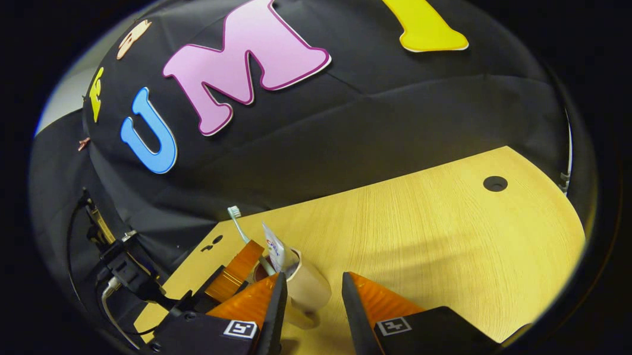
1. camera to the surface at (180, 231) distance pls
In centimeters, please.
It's about 73.5 centimeters away.
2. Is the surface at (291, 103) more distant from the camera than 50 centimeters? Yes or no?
No.
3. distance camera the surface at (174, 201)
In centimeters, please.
Around 63.4 centimeters.
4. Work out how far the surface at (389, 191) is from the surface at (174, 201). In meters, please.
That's roughly 0.797 meters.
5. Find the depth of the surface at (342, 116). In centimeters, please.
Approximately 35.5 centimeters.
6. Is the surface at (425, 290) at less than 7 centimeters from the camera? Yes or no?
No.
